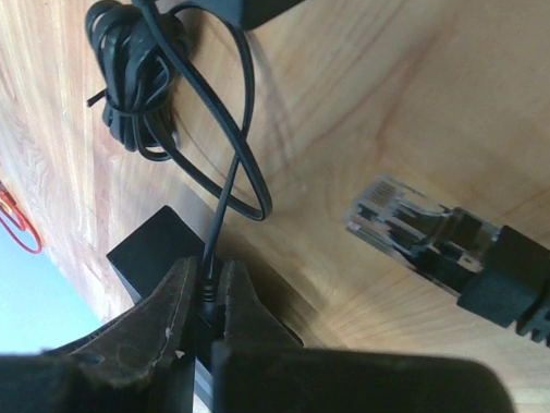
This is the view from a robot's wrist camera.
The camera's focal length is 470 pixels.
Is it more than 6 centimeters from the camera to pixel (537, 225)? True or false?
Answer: True.
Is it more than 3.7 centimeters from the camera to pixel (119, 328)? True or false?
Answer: True.
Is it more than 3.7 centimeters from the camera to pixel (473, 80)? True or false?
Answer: True.
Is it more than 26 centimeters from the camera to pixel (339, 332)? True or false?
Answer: False.
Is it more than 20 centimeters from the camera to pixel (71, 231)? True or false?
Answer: True.
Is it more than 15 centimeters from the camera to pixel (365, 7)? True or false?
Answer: False.
